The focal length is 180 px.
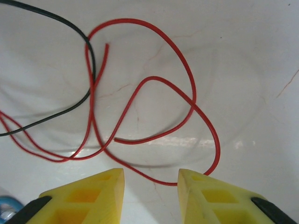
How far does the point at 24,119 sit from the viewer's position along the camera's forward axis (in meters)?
0.21

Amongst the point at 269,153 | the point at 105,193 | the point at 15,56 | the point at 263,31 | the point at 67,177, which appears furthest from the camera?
the point at 67,177

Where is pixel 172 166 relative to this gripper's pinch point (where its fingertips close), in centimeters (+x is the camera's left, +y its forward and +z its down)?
(-2.3, 9.5, 2.2)

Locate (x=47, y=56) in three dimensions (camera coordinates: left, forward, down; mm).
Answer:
(102, 183, -55)

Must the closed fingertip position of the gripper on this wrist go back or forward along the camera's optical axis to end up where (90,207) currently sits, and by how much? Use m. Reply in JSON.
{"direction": "back", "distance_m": 0.035}

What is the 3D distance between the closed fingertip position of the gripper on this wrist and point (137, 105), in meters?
0.09

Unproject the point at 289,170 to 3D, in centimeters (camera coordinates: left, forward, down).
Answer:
(-12.7, 16.4, 5.2)

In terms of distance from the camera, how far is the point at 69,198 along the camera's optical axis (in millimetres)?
66

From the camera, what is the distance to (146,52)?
16.0 centimetres

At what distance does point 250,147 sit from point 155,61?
4.53 inches

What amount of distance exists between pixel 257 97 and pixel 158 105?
8.4cm

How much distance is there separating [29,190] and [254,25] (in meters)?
0.32

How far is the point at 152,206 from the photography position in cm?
21.1

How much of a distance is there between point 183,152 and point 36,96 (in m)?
0.17

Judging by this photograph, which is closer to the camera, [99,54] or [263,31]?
[263,31]

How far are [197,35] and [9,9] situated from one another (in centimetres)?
18.1

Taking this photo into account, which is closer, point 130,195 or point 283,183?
point 283,183

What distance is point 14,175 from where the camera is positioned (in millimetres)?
248

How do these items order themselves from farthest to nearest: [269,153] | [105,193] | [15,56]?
1. [15,56]
2. [269,153]
3. [105,193]

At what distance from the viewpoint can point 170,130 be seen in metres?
0.18

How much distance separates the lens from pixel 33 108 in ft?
0.68

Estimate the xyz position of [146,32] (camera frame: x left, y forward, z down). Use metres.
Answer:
(0.001, 0.155, -0.068)

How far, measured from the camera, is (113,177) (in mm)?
80

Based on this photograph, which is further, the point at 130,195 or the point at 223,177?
the point at 130,195

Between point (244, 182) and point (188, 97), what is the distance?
100mm

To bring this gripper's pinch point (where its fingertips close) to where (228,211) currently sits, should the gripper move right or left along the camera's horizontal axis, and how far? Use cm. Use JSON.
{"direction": "right", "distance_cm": 2.5}

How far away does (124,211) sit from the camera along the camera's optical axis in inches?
8.77
